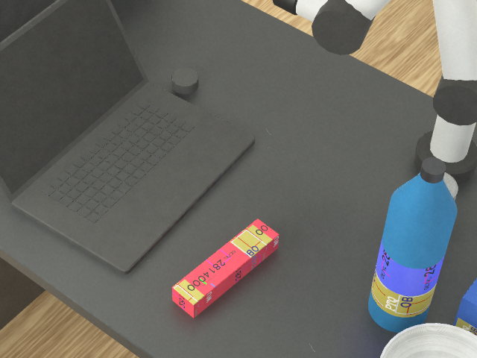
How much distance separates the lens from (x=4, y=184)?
1560mm

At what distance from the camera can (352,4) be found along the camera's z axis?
1.43m

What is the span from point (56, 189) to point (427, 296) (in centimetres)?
61.3

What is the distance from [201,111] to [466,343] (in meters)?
0.62

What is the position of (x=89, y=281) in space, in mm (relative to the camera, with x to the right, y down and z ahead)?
(-225, 154, 1488)

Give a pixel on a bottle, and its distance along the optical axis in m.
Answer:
(412, 249), 1.298 m

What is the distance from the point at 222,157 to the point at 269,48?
305mm

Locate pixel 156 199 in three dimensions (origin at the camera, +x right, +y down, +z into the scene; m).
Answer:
(-0.132, 0.033, 1.584)

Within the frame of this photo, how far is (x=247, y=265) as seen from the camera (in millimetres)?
1487

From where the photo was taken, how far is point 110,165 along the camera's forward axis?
1629mm

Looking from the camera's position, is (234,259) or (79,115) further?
(79,115)

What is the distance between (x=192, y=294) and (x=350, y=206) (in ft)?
1.06

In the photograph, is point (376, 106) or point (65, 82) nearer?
point (65, 82)

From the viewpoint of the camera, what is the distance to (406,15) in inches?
118.13

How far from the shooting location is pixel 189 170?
162.8cm

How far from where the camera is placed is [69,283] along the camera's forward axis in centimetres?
148.5

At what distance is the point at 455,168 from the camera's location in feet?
5.30

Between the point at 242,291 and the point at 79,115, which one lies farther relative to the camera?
the point at 79,115
